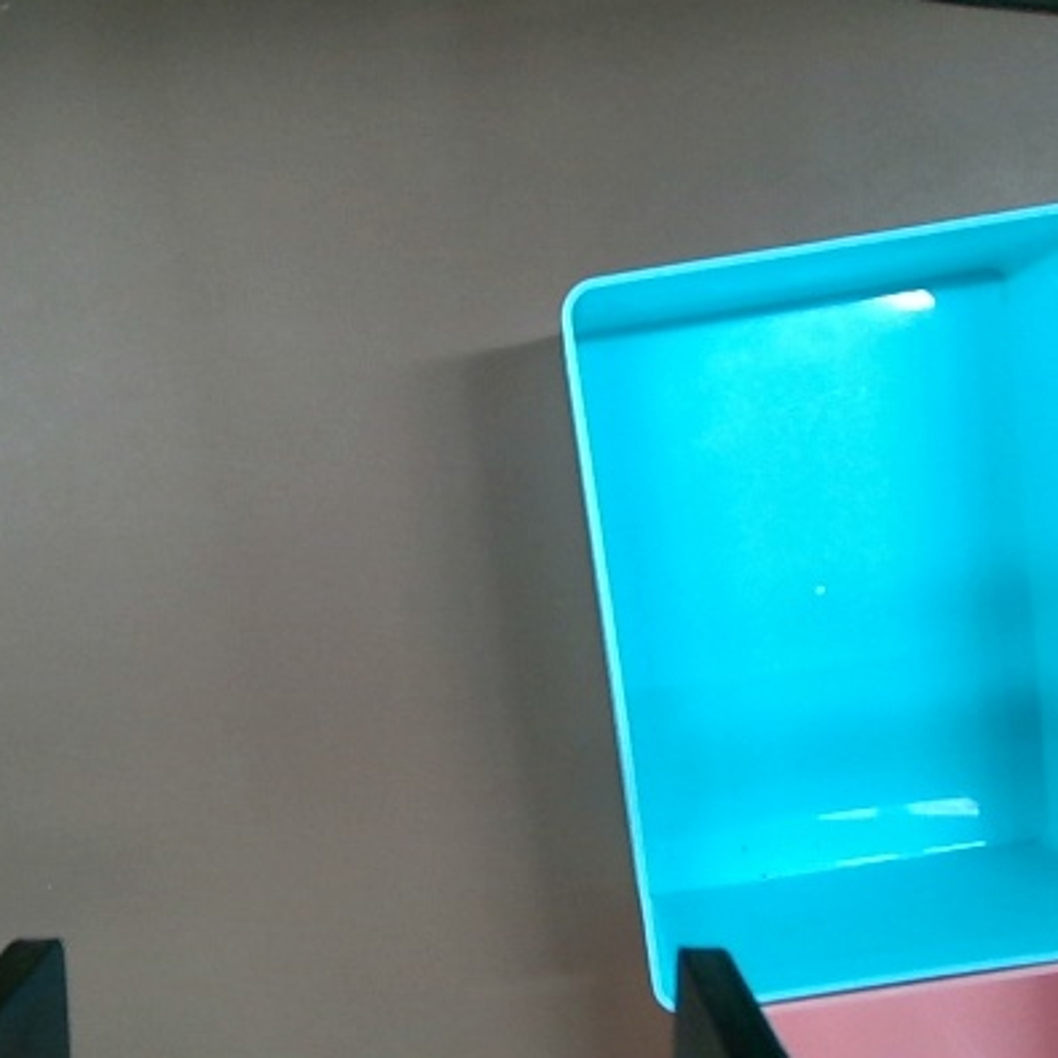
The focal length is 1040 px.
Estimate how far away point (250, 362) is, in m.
0.525
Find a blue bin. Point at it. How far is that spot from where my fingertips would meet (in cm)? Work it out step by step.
Where the fingertips would meet: pixel (380, 970), depth ~ 16.4 cm
Blue bin: pixel (879, 456), depth ~ 53.1 cm
Forward = object depth - fingertip depth = 53.1 - 16.4 = 36.7 cm
Right of the fingertips ~ 23.2 cm
Down from the fingertips ~ -13.0 cm
Straight-line distance = sqrt(forward**2 + right**2 + down**2) = sqrt(36.7**2 + 23.2**2 + (-13.0)**2) = 45.3 cm
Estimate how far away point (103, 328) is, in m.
0.523
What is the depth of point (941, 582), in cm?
53.9
